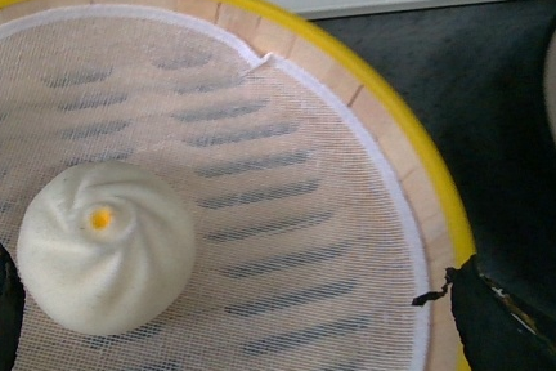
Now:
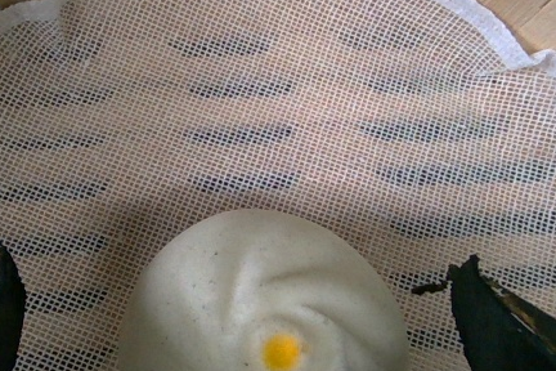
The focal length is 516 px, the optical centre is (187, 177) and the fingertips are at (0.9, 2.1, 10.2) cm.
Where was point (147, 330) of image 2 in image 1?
[29, 230]
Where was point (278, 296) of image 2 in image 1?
[98, 192]
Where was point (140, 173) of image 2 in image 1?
[28, 161]
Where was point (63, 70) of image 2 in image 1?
out of view
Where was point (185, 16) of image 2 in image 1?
[49, 61]
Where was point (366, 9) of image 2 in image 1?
[165, 44]
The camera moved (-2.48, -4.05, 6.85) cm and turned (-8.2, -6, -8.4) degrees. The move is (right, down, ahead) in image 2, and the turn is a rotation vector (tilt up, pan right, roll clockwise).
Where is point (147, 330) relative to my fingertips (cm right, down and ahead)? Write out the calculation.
Same point in image 1: (29, 230)
Lens distortion: small
Without the rotation = (29, 230) rotated by (8.2, 6, 8.4) degrees = (86, 137)
Disparity in y = 137 - 330 = -193 px
Pixels from centre = 137 - 177 = -40 px
Depth = (focal length · move down - pixels from centre · move ahead) / disparity = (516 · (-4.05) - (-40) · 6.85) / (-193) = (-2089.8 - (-274)) / (-193) = -1815.8 / (-193) = 9.4 cm
Right of the camera = (x - centre x) · depth / focal length = (147 - 187) · 9.4 / 516 = -0.7 cm
Down from the camera = (y - centre y) · depth / focal length = (330 - 177) · 9.4 / 516 = 2.8 cm
From the fingertips = (right, down, depth) - fingertips = (-0.7, 2.8, 9.4) - (0.9, 2.1, 10.2) = (-1.6, 0.7, -0.8) cm
Would closing now pinch that exact spot? yes
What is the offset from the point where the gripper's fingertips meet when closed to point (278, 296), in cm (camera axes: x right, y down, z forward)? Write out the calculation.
Same point in image 1: (98, 192)
Lens distortion: small
Without the rotation = (98, 192) rotated by (8.2, 6, 8.4) degrees = (156, 109)
Disparity in y = 109 - 296 = -187 px
Pixels from centre = 109 - 177 = -68 px
Depth = (focal length · move down - pixels from centre · move ahead) / disparity = (516 · (-4.05) - (-68) · 6.85) / (-187) = (-2089.8 - (-465.8)) / (-187) = -1624 / (-187) = 8.7 cm
Right of the camera = (x - centre x) · depth / focal length = (278 - 187) · 8.7 / 516 = 1.5 cm
Down from the camera = (y - centre y) · depth / focal length = (296 - 177) · 8.7 / 516 = 2.0 cm
From the fingertips = (right, down, depth) - fingertips = (1.5, 2.0, 8.7) - (0.9, 2.1, 10.2) = (0.6, -0.1, -1.5) cm
Would closing now pinch that exact spot? yes
